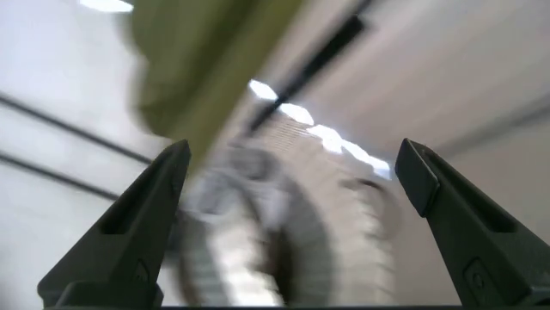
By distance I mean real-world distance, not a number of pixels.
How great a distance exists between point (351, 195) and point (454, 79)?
825 millimetres

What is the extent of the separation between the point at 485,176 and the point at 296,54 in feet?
2.920

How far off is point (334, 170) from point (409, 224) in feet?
2.456

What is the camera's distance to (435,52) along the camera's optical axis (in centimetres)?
105.3

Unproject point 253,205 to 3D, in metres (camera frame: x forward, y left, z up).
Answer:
(0.469, 0.033, -0.085)

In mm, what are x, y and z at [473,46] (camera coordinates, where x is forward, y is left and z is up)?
(1011, -739, 401)

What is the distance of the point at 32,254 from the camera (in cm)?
63.4

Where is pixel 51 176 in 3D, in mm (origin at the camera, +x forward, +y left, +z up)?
(706, 570, -54)

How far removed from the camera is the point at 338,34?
38.5cm

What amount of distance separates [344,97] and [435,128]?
48.3 centimetres

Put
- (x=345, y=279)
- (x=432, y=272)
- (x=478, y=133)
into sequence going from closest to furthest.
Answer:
1. (x=345, y=279)
2. (x=432, y=272)
3. (x=478, y=133)

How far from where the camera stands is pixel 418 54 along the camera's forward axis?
1070 millimetres

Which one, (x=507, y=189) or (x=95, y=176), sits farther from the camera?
(x=507, y=189)

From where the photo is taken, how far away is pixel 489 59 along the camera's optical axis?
3.430 ft

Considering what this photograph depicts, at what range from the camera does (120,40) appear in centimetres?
101.0

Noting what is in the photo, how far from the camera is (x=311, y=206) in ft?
2.551

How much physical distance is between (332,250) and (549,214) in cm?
74.7

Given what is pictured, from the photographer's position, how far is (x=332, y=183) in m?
0.706

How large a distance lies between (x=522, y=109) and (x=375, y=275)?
113.2 cm

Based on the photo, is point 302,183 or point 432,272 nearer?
point 302,183

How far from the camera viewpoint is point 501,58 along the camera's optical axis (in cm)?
103.6

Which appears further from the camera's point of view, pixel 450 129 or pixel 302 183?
pixel 450 129

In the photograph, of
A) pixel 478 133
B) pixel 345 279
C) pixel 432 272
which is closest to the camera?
pixel 345 279
